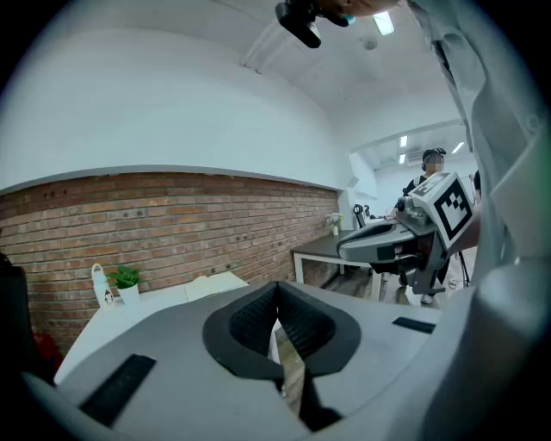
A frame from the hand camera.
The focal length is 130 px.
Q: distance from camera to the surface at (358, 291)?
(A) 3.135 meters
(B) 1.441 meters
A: B
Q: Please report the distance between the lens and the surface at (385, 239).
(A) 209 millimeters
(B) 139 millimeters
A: B
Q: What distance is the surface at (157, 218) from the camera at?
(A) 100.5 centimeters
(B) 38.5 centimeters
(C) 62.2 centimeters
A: C
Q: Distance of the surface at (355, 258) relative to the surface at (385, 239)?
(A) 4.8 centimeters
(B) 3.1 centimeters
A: A
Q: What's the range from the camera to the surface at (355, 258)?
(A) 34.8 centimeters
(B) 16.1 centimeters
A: B
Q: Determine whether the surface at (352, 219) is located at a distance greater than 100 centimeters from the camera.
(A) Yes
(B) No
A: A
